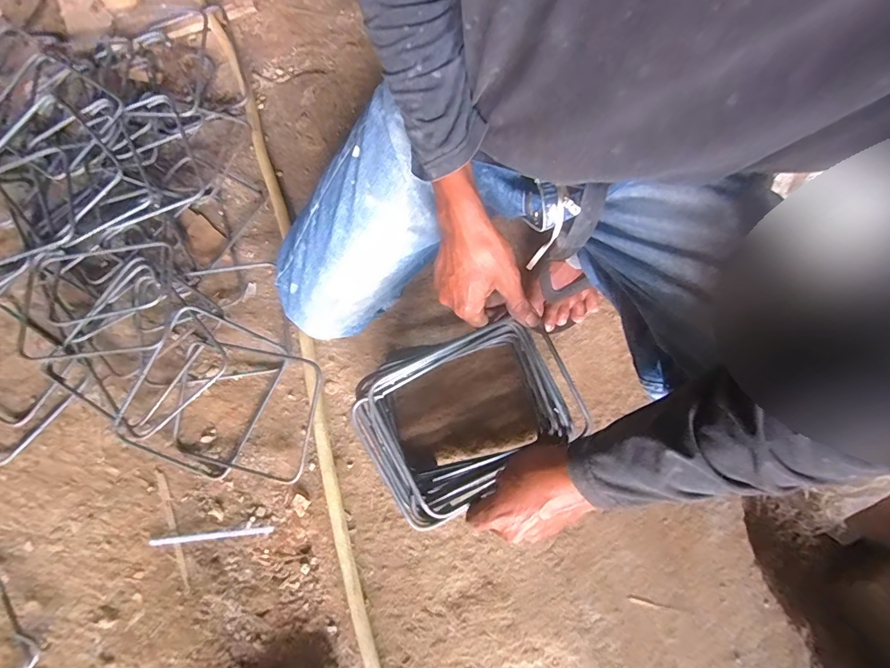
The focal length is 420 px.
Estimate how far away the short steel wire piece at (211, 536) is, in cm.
59.8
